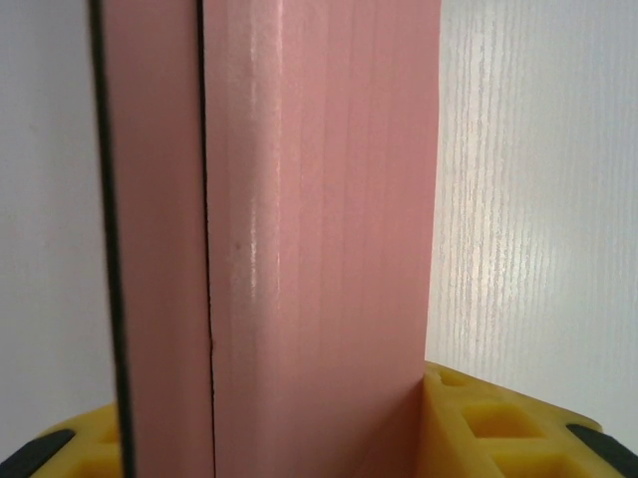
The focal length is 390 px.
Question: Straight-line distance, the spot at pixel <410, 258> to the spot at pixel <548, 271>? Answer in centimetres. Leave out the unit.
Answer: 13.7

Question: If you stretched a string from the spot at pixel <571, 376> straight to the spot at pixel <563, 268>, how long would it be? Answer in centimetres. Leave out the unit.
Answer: 5.3

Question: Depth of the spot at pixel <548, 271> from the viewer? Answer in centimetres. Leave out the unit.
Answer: 17.5

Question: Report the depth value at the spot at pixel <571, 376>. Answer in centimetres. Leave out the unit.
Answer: 18.3

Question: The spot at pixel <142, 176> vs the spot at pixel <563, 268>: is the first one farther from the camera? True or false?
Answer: false

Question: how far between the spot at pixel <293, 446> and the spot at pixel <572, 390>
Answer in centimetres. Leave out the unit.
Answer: 17.9

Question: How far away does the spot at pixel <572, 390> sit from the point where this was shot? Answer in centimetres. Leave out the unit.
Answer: 18.4

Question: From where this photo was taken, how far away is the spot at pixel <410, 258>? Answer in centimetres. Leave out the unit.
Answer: 7.1

